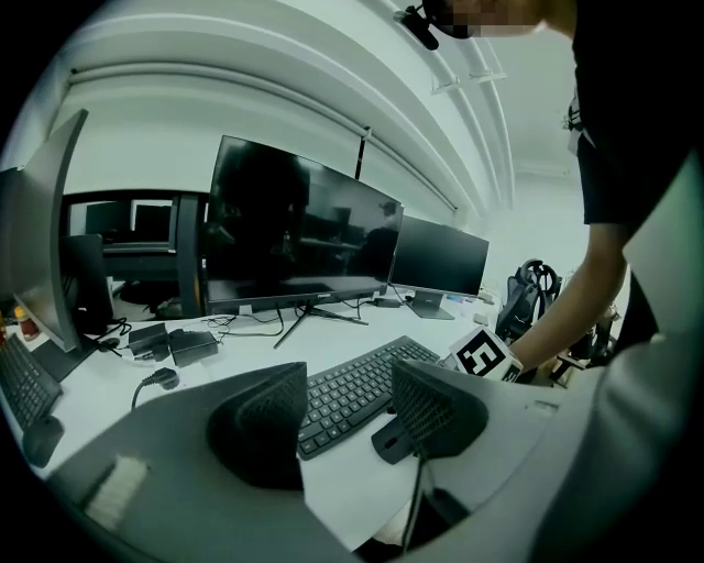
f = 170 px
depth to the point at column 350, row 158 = 35 in
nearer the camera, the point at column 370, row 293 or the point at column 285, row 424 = the point at column 285, row 424
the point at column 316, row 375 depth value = 12 in
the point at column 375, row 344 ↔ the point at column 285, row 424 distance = 17 in
